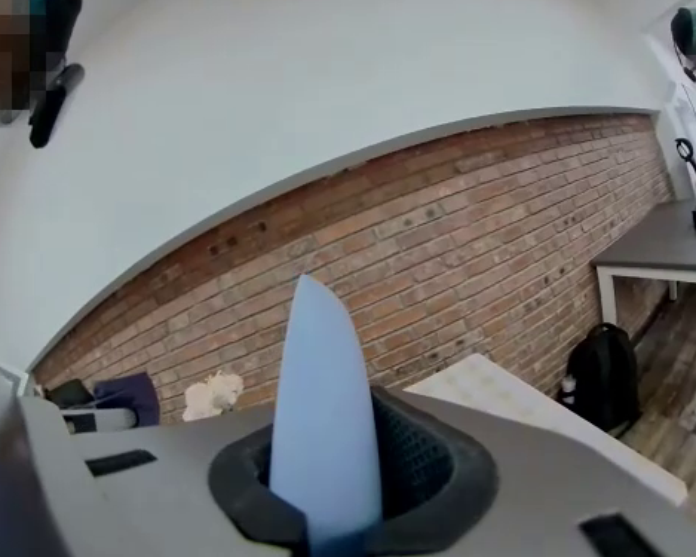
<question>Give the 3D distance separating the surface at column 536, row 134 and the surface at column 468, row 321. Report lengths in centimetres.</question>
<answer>91.0 centimetres.</answer>
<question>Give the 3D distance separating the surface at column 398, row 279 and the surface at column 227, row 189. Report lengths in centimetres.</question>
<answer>60.7 centimetres.</answer>
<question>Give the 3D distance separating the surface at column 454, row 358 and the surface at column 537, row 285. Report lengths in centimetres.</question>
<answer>46.9 centimetres.</answer>
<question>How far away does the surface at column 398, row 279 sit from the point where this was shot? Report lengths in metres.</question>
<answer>0.753 metres.</answer>
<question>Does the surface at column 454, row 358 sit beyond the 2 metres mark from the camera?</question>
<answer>No.</answer>
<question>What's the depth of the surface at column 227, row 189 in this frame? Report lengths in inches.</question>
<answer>23.0 inches.</answer>
